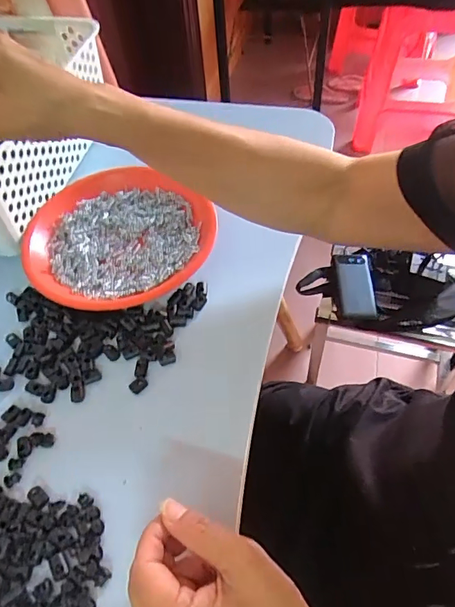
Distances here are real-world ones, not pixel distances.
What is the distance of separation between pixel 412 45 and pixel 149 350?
167.8 cm

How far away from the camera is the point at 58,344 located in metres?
0.403

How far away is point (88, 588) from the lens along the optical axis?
11.53 inches

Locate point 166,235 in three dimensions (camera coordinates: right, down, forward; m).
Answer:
(-0.065, -0.072, 0.475)

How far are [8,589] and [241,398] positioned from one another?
20.5 centimetres

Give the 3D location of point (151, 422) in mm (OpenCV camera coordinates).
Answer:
(-61, 96, 364)

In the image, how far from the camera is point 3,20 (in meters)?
0.567

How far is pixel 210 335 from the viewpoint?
1.349 ft

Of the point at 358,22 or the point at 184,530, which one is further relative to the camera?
the point at 358,22

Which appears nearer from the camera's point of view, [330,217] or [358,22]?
[330,217]

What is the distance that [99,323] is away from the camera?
418 millimetres

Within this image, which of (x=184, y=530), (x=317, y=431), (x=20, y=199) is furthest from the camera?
(x=317, y=431)

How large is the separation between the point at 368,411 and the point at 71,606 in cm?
35.8

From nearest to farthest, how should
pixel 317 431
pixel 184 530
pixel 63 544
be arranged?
1. pixel 184 530
2. pixel 63 544
3. pixel 317 431

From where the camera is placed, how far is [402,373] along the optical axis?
1055 millimetres

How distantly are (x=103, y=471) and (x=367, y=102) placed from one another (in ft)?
4.945

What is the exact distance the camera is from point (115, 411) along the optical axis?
1.218 feet

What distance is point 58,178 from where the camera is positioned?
20.46 inches

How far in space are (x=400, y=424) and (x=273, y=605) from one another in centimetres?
27.9

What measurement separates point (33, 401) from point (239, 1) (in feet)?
5.038

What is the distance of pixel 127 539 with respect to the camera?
1.025 ft

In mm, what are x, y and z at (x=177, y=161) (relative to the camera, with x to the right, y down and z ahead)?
(-40, -114, 361)

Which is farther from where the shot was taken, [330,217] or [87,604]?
[330,217]
